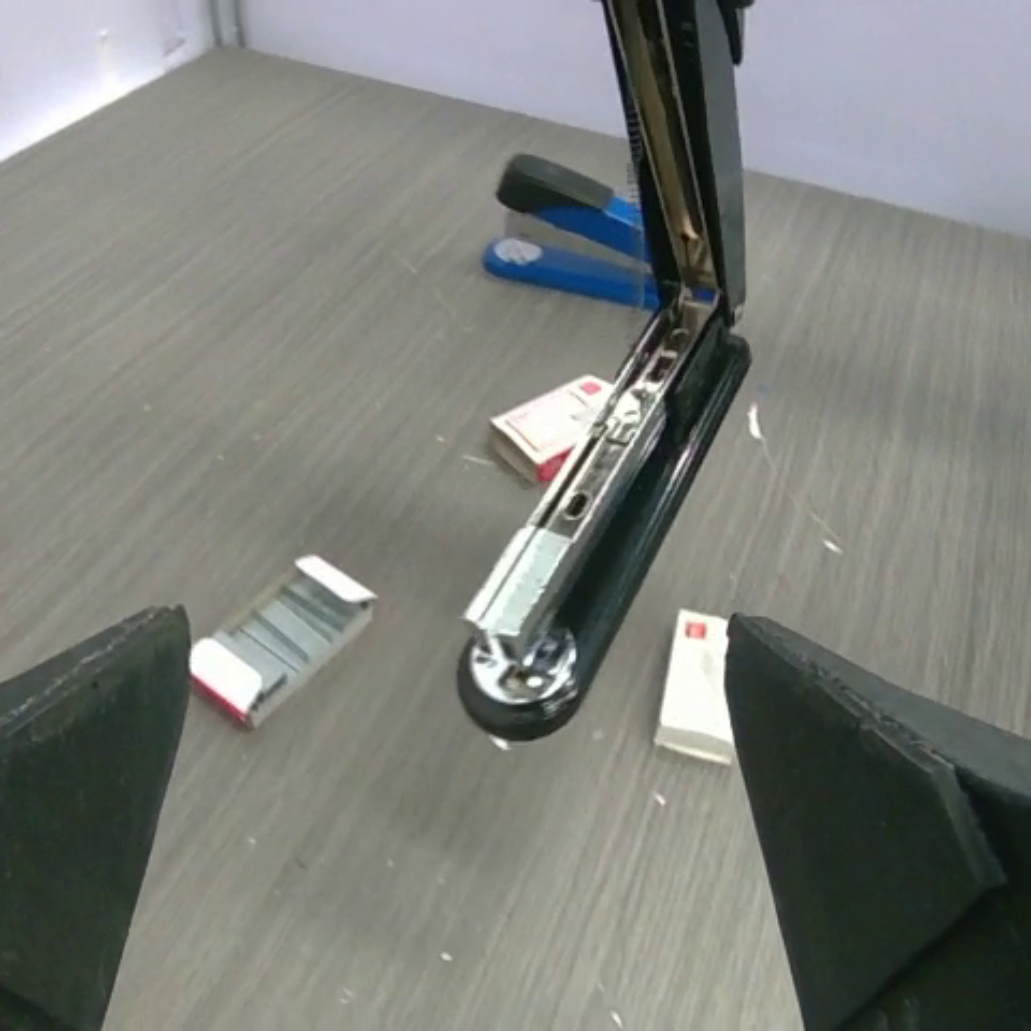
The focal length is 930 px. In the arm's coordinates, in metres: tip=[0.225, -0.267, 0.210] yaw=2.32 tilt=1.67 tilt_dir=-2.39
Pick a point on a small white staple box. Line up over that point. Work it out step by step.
Small white staple box: at (696, 720)
Going straight down, the gripper lands at: (456, 1028)
Error right in the picture ≈ 0.088 m
Error up in the picture ≈ 0.100 m
Picture right, in the arm's axes = (cos(yaw), sin(yaw)) = (cos(2.32), sin(2.32)) = (-0.681, 0.732)
Picture up, in the arm's axes = (-sin(yaw), cos(yaw)) = (-0.732, -0.681)
Move = error right × picture right + error up × picture up = 0.088 × (-0.681, 0.732) + 0.100 × (-0.732, -0.681) = (-0.133, -0.004) m
Target = tip + move = (0.225, -0.267) + (-0.133, -0.004) = (0.092, -0.271) m
Distance to move = √((-0.133)² + (-0.004)²) = 0.133 m
Lined up already (within 0.02 m)? 0.133 ≥ 0.02, so no
